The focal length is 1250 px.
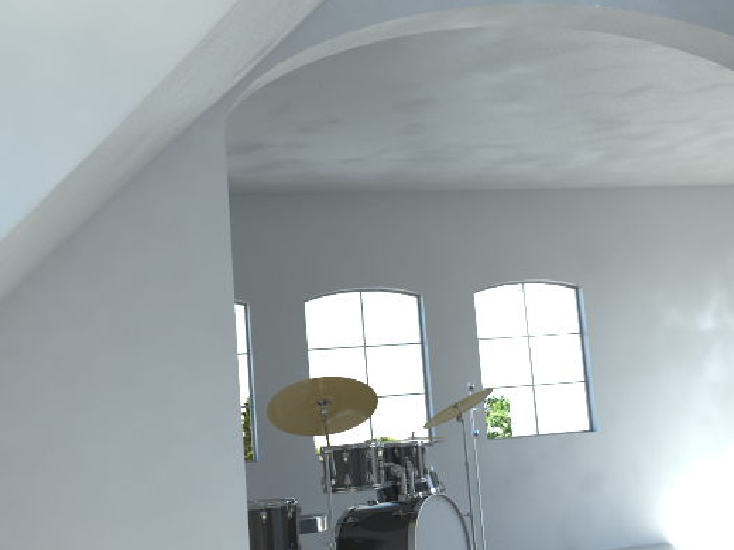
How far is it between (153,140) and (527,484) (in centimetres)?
683

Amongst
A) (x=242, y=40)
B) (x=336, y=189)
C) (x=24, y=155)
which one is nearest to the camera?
(x=24, y=155)

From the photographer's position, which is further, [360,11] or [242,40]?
[360,11]

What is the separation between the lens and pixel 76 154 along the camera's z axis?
285 cm

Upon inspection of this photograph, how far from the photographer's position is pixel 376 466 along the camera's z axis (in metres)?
7.22

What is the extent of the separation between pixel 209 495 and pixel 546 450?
20.5 feet

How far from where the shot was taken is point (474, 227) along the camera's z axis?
10.1 meters

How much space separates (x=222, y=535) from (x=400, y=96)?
3.61m

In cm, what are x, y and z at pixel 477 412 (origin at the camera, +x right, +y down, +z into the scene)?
(83, 103, 945)

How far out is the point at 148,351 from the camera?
4.10 metres

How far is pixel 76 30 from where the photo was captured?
273 centimetres

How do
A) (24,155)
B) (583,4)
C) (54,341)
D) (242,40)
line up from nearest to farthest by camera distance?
(24,155)
(242,40)
(54,341)
(583,4)

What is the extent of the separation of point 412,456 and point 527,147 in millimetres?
2417

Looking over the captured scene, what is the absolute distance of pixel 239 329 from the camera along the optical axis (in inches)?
375

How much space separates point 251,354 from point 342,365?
2.42 feet

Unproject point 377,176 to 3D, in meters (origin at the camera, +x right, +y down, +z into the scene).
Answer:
(0.08, -0.73, 9.31)

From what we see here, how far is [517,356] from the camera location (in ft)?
33.2

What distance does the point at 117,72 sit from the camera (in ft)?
9.22

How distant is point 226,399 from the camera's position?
13.6 ft

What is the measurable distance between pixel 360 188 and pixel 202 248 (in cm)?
556

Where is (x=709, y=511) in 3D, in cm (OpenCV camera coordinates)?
(281, 194, 1029)

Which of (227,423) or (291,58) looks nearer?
(227,423)

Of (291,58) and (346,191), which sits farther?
(346,191)
